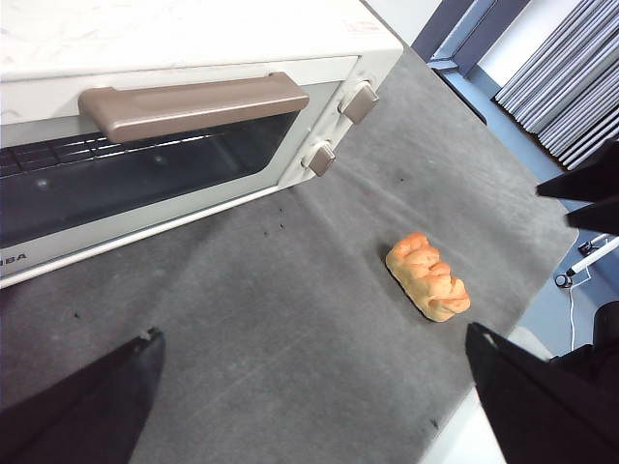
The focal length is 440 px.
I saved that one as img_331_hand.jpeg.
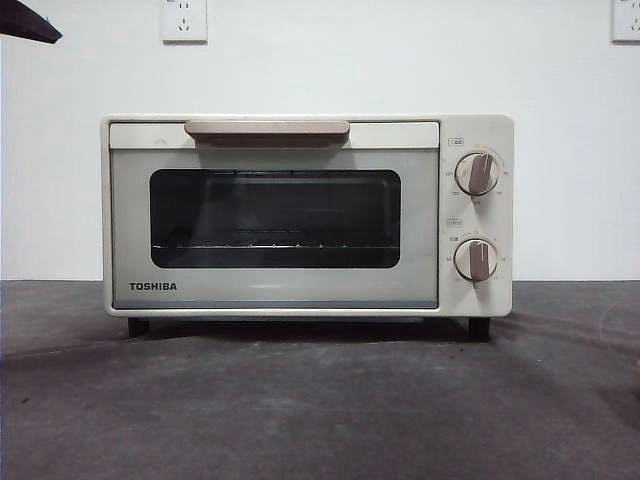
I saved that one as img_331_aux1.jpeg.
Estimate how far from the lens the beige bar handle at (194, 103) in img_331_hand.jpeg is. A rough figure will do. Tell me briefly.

Looks like 23 centimeters.

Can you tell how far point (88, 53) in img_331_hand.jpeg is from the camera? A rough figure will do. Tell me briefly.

Somewhere near 19 centimeters.

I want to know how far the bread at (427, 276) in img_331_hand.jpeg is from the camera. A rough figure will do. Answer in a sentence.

It's 48 centimeters away.

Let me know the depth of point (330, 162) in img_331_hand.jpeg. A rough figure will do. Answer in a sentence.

That's 44 centimeters.

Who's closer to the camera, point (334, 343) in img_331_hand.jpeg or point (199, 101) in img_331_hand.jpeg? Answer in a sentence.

I'd say point (199, 101) in img_331_hand.jpeg.

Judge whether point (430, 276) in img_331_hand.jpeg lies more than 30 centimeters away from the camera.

yes

